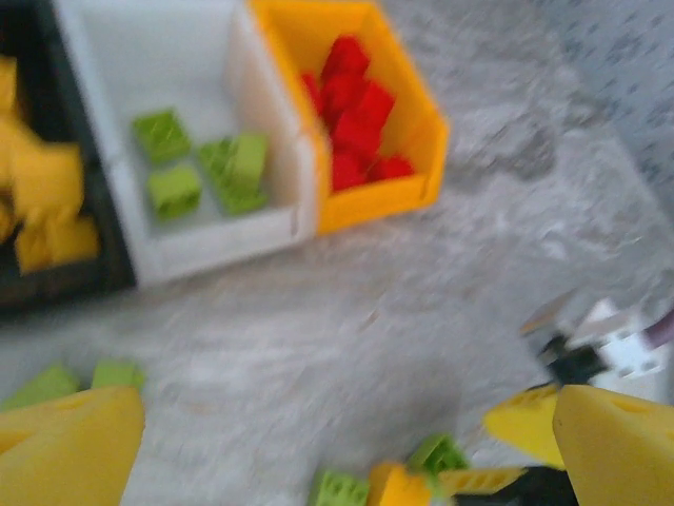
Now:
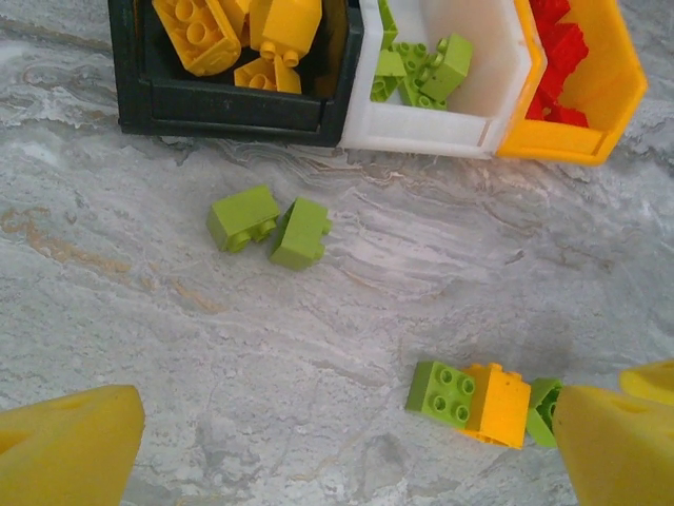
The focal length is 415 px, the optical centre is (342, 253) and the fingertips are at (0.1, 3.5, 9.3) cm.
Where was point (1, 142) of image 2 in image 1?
out of view
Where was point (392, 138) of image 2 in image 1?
[194, 261]
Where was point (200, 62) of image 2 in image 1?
out of view
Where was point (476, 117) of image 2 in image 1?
[280, 210]
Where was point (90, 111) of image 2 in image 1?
out of view
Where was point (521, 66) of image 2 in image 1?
[304, 161]
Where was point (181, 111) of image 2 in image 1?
out of view
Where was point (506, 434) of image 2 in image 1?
out of view
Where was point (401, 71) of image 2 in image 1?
[198, 183]
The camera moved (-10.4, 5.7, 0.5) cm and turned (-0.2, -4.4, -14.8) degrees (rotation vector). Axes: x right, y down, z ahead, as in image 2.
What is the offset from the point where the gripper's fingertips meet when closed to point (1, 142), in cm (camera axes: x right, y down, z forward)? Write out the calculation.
Same point in image 1: out of view, so can't triangulate
Depth by eye: about 20.9 cm
Right of the camera: about -17.4 cm
Down from the camera: about -5.7 cm
From the fingertips = (right, down, depth) - fingertips = (-17.4, -5.7, 20.9) - (0.1, 3.5, 9.3) = (-17.5, -9.2, 11.6) cm
Between the fingers? no
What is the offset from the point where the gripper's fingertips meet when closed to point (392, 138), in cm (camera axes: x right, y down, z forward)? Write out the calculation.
Same point in image 1: (194, 261)
Lens distortion: small
With the camera's turn undone = (194, 261) rotated by (0.2, 4.4, 14.8) degrees = (232, 226)
Shift in x = 232 - 392 = -160 px
Pixels from centre = 232 - 342 = -110 px
Depth = (focal length * move right - pixels from centre * move ahead) / shift = (415 * (-10.4) - (-110) * 0.5) / (-160) = (-4316 - (-55)) / (-160) = -4261 / (-160) = 26.6 cm
Right of the camera = (x - centre x) * depth / focal length = (392 - 342) * 26.6 / 415 = 3.2 cm
Down from the camera = (y - centre y) * depth / focal length = (138 - 253) * 26.6 / 415 = -7.4 cm
From the fingertips = (right, down, depth) - fingertips = (3.2, -7.4, 26.6) - (0.1, 3.5, 9.3) = (3.1, -10.9, 17.3) cm
Between the fingers? no
